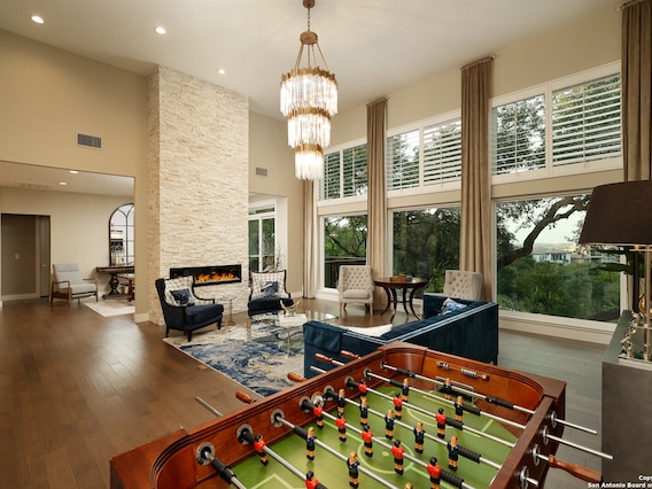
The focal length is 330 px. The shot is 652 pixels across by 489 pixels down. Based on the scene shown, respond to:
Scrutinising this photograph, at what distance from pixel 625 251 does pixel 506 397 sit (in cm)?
228

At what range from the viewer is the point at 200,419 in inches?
103

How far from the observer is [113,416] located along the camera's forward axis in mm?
2662

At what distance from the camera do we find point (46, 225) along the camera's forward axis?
28.5 feet

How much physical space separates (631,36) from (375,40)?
321 centimetres

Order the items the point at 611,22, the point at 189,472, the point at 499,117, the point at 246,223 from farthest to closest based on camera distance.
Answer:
the point at 246,223
the point at 499,117
the point at 611,22
the point at 189,472

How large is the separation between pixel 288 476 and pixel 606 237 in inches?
64.9

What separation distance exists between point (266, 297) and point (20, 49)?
5.17m

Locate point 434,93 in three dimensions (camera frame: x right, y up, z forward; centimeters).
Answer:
(201, 282, 619)

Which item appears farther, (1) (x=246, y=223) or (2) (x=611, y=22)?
(1) (x=246, y=223)

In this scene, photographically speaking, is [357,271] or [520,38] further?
[357,271]

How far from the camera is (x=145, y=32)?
184 inches

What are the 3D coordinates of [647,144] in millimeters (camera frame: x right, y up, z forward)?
(3908, 1222, 4081)

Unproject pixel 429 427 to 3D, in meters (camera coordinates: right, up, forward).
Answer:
(0.38, -0.67, 1.21)

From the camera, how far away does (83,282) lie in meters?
8.02

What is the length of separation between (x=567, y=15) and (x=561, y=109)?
1194 mm

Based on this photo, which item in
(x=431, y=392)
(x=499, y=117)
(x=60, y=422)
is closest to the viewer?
(x=431, y=392)

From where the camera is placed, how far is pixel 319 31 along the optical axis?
4.71 meters

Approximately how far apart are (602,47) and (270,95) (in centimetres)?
542

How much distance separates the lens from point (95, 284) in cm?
794

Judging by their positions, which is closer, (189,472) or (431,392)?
(189,472)

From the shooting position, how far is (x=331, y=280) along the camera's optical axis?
8363 mm

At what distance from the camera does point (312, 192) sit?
27.3 feet
